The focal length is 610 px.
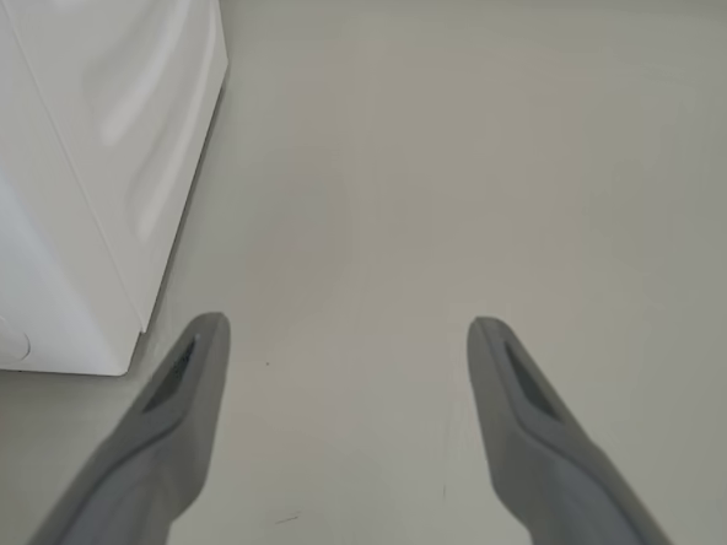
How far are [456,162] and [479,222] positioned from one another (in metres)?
0.079

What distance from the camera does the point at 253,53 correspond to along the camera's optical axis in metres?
0.694

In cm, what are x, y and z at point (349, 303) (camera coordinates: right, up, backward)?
(-1.2, -2.4, -48.1)

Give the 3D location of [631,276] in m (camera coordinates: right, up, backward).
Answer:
(0.214, -0.003, -0.504)

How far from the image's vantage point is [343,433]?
0.416 m

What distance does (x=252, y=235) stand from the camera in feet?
1.713

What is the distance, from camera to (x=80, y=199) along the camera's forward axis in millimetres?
326

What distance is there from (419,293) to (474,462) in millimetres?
136

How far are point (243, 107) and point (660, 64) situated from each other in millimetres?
470

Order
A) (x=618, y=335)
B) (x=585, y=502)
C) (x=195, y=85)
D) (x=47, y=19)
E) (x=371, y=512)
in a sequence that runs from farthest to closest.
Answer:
(x=195, y=85) → (x=618, y=335) → (x=371, y=512) → (x=47, y=19) → (x=585, y=502)

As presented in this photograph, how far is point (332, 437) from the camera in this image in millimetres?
414

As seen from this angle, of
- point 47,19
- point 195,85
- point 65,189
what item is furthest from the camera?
point 195,85

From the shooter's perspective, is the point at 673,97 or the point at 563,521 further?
the point at 673,97

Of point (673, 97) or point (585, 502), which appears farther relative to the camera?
point (673, 97)

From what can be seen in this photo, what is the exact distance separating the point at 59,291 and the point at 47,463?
0.137m

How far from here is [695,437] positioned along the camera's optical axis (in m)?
0.423

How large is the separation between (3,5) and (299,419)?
299mm

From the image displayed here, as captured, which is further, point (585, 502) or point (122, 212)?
point (122, 212)

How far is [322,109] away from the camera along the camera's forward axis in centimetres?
63.3

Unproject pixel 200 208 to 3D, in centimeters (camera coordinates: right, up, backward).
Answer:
(-14.7, 5.8, -54.0)

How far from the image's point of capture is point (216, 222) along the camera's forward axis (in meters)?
0.530

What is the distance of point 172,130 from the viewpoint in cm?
47.8

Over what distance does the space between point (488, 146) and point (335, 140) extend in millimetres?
149
